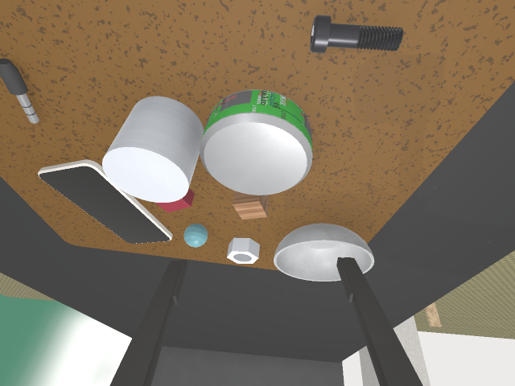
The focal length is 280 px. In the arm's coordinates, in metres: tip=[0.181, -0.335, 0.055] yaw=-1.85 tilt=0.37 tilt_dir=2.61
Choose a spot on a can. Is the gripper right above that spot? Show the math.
Can: at (257, 142)
Going straight down, the gripper lands at: (272, 133)
Offset right in the picture ~ -0.010 m
Offset up in the picture ~ -0.008 m
Picture right, in the arm's axes = (cos(yaw), sin(yaw)) = (cos(-1.85), sin(-1.85)) = (-0.276, -0.961)
Picture up, in the arm's axes = (-sin(yaw), cos(yaw)) = (0.961, -0.276)
Move = offset right * picture right + offset up * picture up = -0.010 * (-0.276, -0.961) + (-0.008) * (0.961, -0.276) = (-0.005, 0.012) m
Target = tip + move = (0.181, -0.335) + (-0.005, 0.012) = (0.176, -0.323) m
Length of the move = sqrt((-0.005)**2 + 0.012**2) = 0.013 m
Lined up (within 0.02 m)? 0.013 < 0.02, so yes
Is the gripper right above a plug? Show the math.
Plug: at (17, 87)
Going straight down, the gripper lands at: (272, 133)
Offset right in the picture ~ -0.187 m
Offset up in the picture ~ 0.014 m
Picture right, in the arm's axes = (cos(yaw), sin(yaw)) = (cos(-1.85), sin(-1.85)) = (-0.276, -0.961)
Picture up, in the arm's axes = (-sin(yaw), cos(yaw)) = (0.961, -0.276)
Move = offset right * picture right + offset up * picture up = -0.187 * (-0.276, -0.961) + 0.014 * (0.961, -0.276) = (0.065, 0.176) m
Target = tip + move = (0.181, -0.335) + (0.065, 0.176) = (0.246, -0.159) m
Length of the move = sqrt(0.065**2 + 0.176**2) = 0.188 m
Lined up (within 0.02 m)? 0.188 >= 0.02, so no
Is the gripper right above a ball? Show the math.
Ball: at (195, 235)
Going straight down, the gripper lands at: (272, 133)
Offset right in the picture ~ -0.090 m
Offset up in the picture ~ -0.172 m
Picture right, in the arm's axes = (cos(yaw), sin(yaw)) = (cos(-1.85), sin(-1.85)) = (-0.276, -0.961)
Picture up, in the arm's axes = (-sin(yaw), cos(yaw)) = (0.961, -0.276)
Move = offset right * picture right + offset up * picture up = -0.090 * (-0.276, -0.961) + (-0.172) * (0.961, -0.276) = (-0.140, 0.134) m
Target = tip + move = (0.181, -0.335) + (-0.140, 0.134) = (0.041, -0.201) m
Length of the move = sqrt((-0.140)**2 + 0.134**2) = 0.194 m
Lined up (within 0.02 m)? 0.194 >= 0.02, so no
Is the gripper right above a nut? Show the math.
Nut: at (243, 248)
Going straight down, the gripper lands at: (272, 133)
Offset right in the picture ~ -0.036 m
Offset up in the picture ~ -0.210 m
Picture right, in the arm's axes = (cos(yaw), sin(yaw)) = (cos(-1.85), sin(-1.85)) = (-0.276, -0.961)
Picture up, in the arm's axes = (-sin(yaw), cos(yaw)) = (0.961, -0.276)
Move = offset right * picture right + offset up * picture up = -0.036 * (-0.276, -0.961) + (-0.210) * (0.961, -0.276) = (-0.192, 0.093) m
Target = tip + move = (0.181, -0.335) + (-0.192, 0.093) = (-0.011, -0.242) m
Length of the move = sqrt((-0.192)**2 + 0.093**2) = 0.213 m
Lined up (within 0.02 m)? 0.213 >= 0.02, so no
